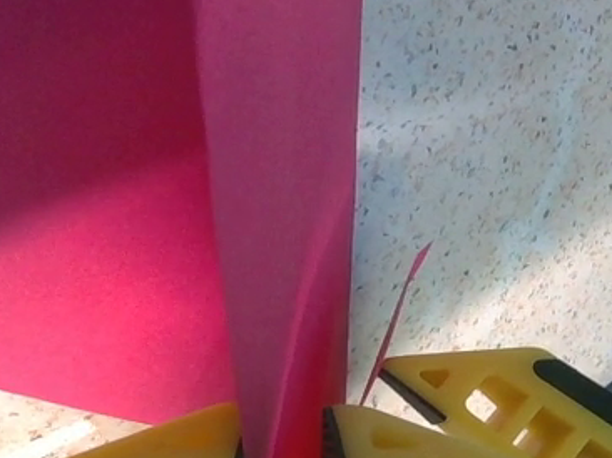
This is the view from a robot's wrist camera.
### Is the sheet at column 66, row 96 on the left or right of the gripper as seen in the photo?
left

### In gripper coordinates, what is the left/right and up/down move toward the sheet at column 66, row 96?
left 36 mm / up 40 mm

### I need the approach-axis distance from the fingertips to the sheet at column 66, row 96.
30 mm

